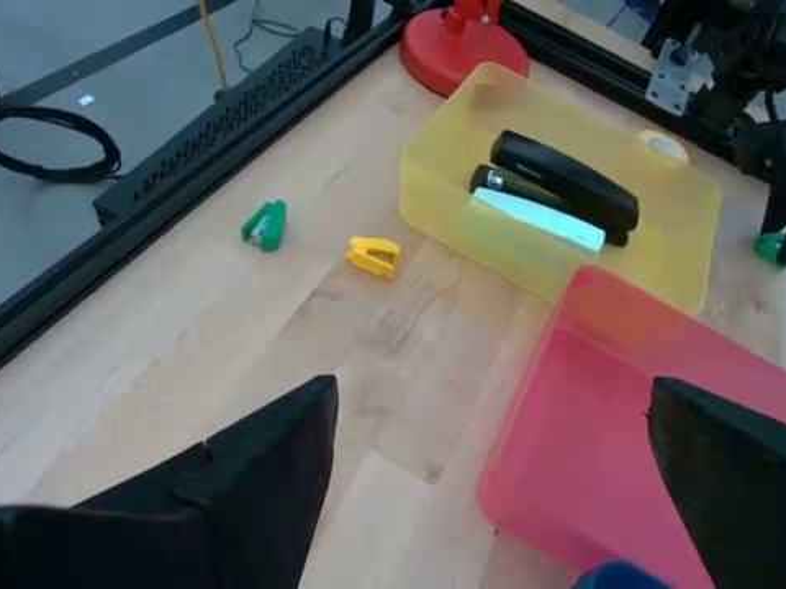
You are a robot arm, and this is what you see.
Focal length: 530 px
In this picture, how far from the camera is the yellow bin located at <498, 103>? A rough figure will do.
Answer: Looks like 53 centimeters.
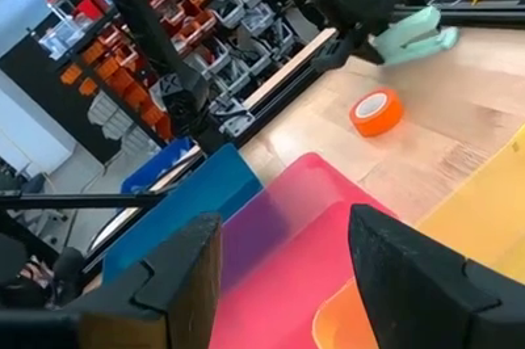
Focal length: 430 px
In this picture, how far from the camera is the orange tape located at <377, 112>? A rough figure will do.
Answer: Looks like 51 centimeters.
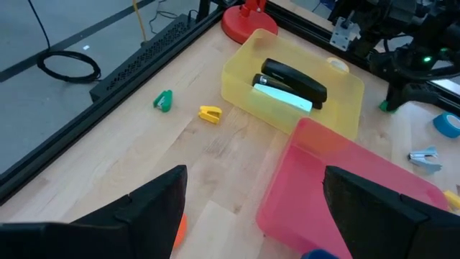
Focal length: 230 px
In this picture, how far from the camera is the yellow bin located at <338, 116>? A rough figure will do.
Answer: Looks like 50 centimeters.
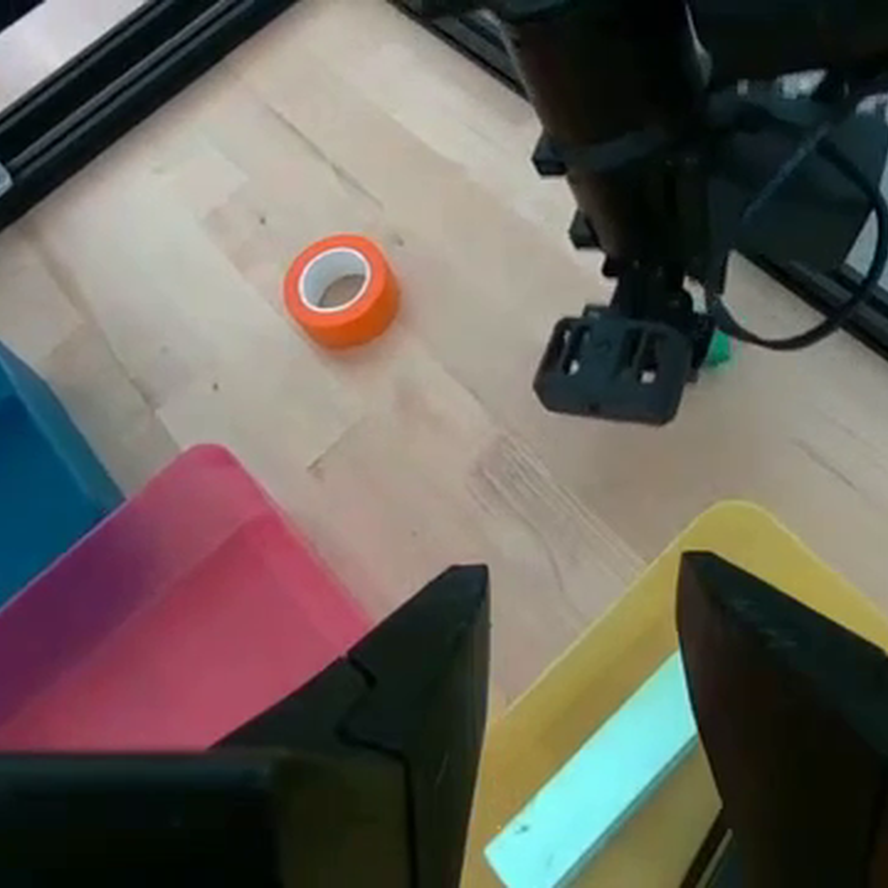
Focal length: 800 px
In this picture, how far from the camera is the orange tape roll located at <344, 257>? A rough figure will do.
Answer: Looks like 46 centimeters.
